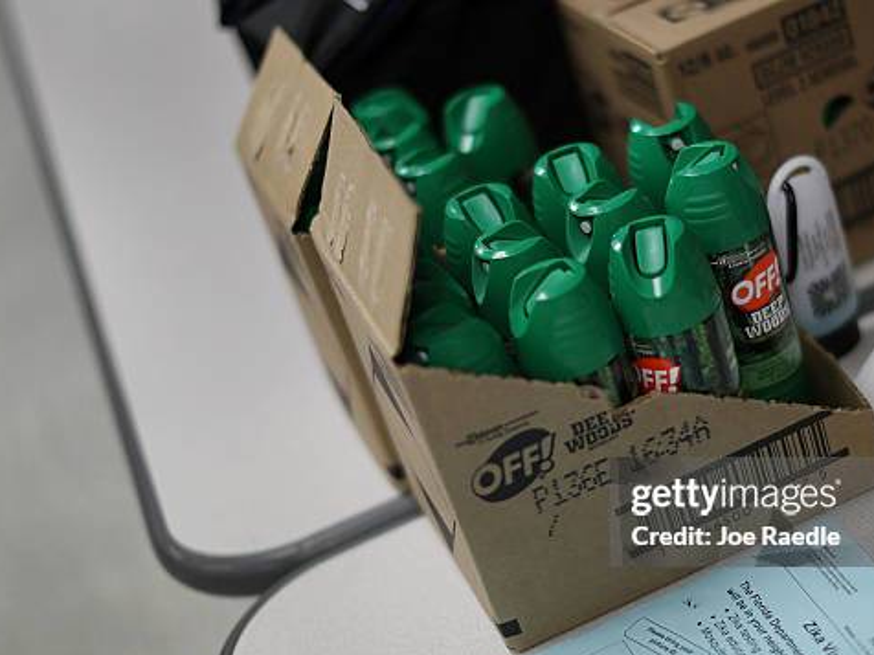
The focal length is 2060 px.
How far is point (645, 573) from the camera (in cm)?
113.4
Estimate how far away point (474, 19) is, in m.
1.43
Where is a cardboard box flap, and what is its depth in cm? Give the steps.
Pixel: (368, 230)
Edges: (338, 103), (393, 355)
Span in the image = √((393 − 338)² + (355 − 103)²) = 258 px
Real span ≈ 13.5 cm
Distance = focal length × real span / span in the image = 2060 × 13.5 / 258 = 107.8 cm
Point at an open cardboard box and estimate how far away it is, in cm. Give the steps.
Pixel: (518, 426)
Edges: (259, 85), (711, 558)
Span in the image = √((711 − 259)² + (558 − 85)²) = 654 px
Real span ≈ 34.7 cm
Distance = focal length × real span / span in the image = 2060 × 34.7 / 654 = 109.3 cm
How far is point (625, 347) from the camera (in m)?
1.10
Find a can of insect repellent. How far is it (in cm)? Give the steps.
Pixel: (740, 266)
Edges: (698, 144), (788, 400)
Span in the image = √((788 − 698)² + (400 − 144)²) = 271 px
Real span ≈ 14.9 cm
Distance = focal length × real span / span in the image = 2060 × 14.9 / 271 = 113.3 cm
